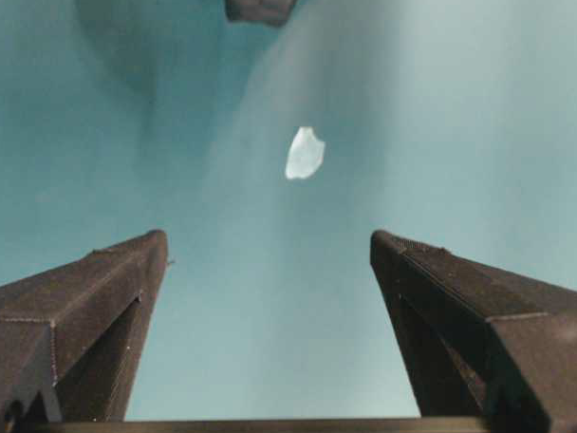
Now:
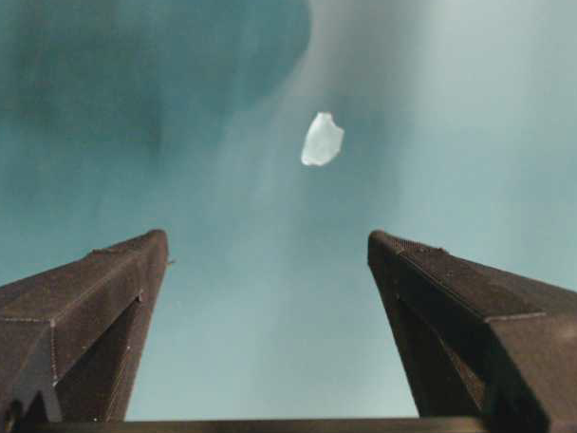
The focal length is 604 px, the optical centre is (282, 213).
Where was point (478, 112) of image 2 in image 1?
[454, 114]
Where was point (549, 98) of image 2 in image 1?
[522, 94]
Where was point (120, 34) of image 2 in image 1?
[107, 68]
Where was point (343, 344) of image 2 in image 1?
[338, 345]
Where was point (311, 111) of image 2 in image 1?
[293, 126]
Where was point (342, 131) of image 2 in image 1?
[323, 144]
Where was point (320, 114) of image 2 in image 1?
[301, 129]
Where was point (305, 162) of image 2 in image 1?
[289, 176]
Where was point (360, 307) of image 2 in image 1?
[352, 309]
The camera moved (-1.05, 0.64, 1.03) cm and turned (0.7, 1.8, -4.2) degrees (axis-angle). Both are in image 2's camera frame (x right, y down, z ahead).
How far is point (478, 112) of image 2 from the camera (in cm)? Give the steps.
In image 1: (454, 114)
Lens distortion: small
Without the rotation = (454, 114) rotated by (-0.7, -1.8, 4.2) degrees = (440, 134)
Shift in x = 440 - 478 = -38 px
Pixels from centre = 440 - 282 = 158 px
Depth = (focal length * move right - pixels from centre * move ahead) / shift = (604 * (-1.05) - 158 * 1.03) / (-38) = (-634.2 - 162.74) / (-38) = -796.94 / (-38) = 21.0 cm
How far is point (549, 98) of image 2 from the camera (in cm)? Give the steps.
In image 1: (522, 94)
Lens distortion: small
Without the rotation = (522, 94) rotated by (-0.7, -1.8, 4.2) degrees = (507, 120)
Shift in x = 507 - 549 = -42 px
Pixels from centre = 507 - 282 = 225 px
Depth = (focal length * move right - pixels from centre * move ahead) / shift = (604 * (-1.05) - 225 * 1.03) / (-42) = (-634.2 - 231.75) / (-42) = -865.95 / (-42) = 20.6 cm
